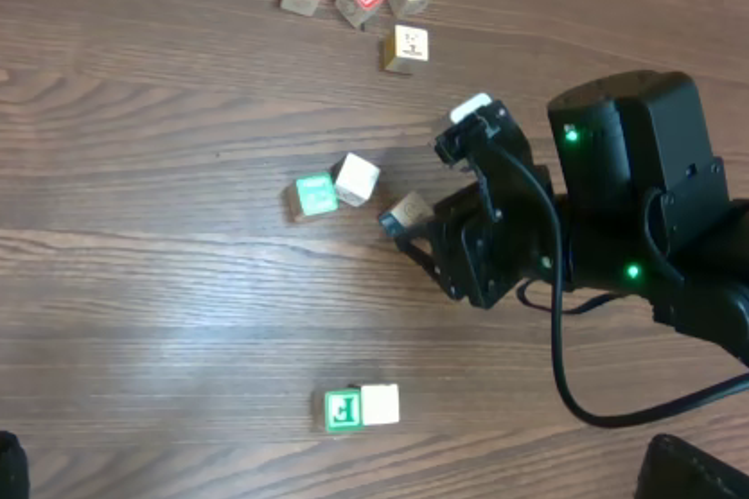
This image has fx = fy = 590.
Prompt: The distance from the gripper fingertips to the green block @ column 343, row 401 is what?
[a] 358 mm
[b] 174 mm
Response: [a] 358 mm

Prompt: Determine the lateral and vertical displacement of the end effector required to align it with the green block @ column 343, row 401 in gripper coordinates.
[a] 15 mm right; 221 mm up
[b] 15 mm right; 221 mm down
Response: [b] 15 mm right; 221 mm down

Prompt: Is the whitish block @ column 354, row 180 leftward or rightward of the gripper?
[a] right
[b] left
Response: [a] right

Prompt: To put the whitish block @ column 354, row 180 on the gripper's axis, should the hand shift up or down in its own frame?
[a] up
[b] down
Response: [b] down

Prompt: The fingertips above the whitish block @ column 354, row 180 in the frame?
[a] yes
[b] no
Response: [b] no

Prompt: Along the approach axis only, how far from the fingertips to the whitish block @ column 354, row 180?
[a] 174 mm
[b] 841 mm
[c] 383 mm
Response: [c] 383 mm

